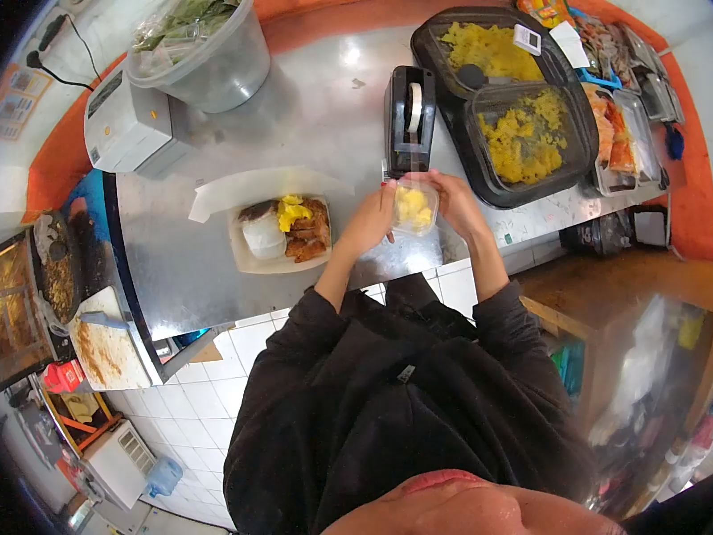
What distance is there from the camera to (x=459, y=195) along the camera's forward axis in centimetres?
35.7

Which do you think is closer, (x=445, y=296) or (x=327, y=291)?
(x=327, y=291)

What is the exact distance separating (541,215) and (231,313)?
70.2 centimetres

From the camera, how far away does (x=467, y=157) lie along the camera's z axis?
1.540ft

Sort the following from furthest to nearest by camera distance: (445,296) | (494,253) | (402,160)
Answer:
(445,296) > (402,160) > (494,253)

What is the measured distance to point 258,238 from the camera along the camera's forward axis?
0.456 m

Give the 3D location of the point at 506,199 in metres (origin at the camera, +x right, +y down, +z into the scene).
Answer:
(0.286, -0.131, 0.461)

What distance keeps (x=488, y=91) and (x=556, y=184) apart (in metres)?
0.238

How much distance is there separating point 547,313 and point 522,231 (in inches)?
21.39

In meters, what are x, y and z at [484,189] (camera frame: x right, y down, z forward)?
(0.247, -0.152, 0.477)

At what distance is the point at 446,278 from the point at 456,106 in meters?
1.034

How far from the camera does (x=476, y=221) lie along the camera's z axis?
1.177 ft

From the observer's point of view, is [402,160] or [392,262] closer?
[402,160]

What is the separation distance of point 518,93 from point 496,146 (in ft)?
0.504

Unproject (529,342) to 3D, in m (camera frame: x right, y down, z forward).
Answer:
(0.256, 0.115, 0.340)

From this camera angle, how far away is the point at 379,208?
0.382 metres

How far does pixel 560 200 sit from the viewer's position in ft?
1.598

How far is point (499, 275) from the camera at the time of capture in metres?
0.366

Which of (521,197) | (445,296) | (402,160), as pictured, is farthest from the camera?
(445,296)

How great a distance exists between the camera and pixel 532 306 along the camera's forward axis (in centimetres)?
91.7

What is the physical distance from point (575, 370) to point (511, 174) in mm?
1194

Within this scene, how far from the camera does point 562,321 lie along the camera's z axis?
0.757 m
